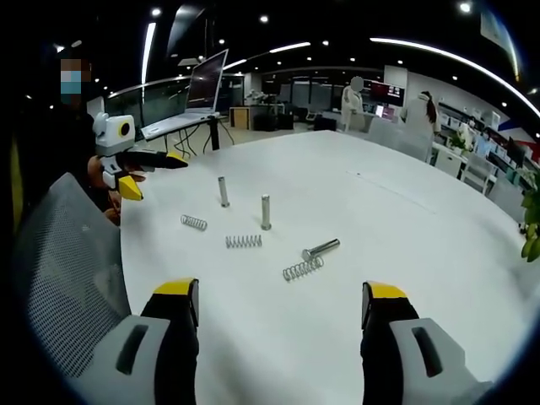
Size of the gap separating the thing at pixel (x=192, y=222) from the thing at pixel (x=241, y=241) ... 2.0 inches
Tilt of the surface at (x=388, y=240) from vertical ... 90 degrees
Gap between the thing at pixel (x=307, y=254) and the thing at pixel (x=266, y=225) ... 2.8 inches
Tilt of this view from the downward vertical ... 57 degrees
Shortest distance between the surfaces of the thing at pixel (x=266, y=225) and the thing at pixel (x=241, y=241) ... 0.7 inches
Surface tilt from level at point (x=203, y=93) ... 76 degrees
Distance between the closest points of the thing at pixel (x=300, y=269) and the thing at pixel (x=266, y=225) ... 3.1 inches
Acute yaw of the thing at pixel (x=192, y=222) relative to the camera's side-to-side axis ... 19 degrees
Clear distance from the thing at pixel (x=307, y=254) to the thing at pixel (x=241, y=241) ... 2.4 inches
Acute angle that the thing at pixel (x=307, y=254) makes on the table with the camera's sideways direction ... 22 degrees
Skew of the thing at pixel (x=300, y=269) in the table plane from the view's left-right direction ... 21 degrees
